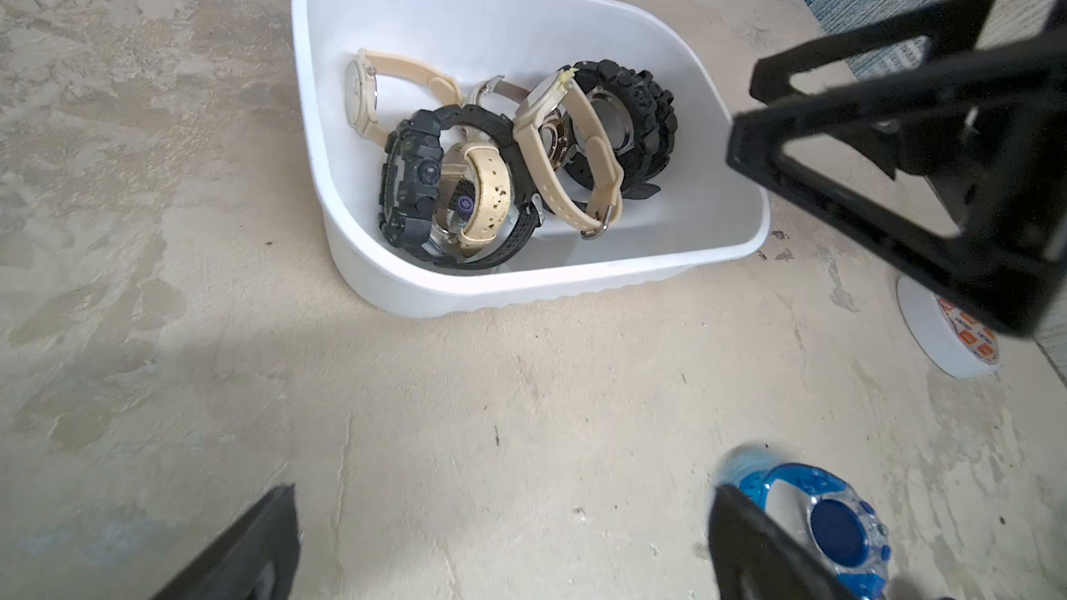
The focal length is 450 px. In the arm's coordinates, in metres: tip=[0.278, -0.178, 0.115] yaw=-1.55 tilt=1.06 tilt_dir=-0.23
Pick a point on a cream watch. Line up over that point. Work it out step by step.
Cream watch: pixel (370, 63)
Spot straight below the gripper: (404, 516)
Error right in the picture ≈ -0.045 m
Error up in the picture ≈ 0.186 m
Picture right, in the arm's axes = (cos(yaw), sin(yaw)) = (cos(-1.55), sin(-1.55)) = (0.021, -1.000)
Picture up, in the arm's axes = (-sin(yaw), cos(yaw)) = (1.000, 0.021)
Move = error right × picture right + error up × picture up = -0.045 × (0.021, -1.000) + 0.186 × (1.000, 0.021) = (0.185, 0.049) m
Goal = tip + move = (0.278, -0.178) + (0.185, 0.049) = (0.463, -0.129) m
Distance to move = √(0.185² + 0.049²) = 0.191 m
Lined up before the move (within 0.02 m)? 0.191 ≥ 0.02, so no
